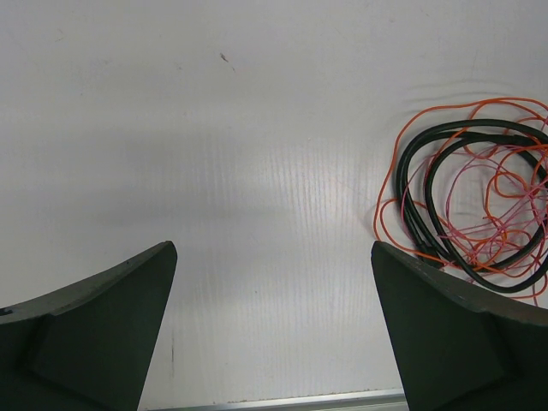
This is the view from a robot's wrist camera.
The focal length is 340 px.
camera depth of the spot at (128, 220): 24.8 cm.
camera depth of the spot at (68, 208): 24.3 cm.
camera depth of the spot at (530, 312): 7.2 cm.
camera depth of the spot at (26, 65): 23.2 cm.
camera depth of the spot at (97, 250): 24.7 cm.
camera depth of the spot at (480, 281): 27.7 cm.
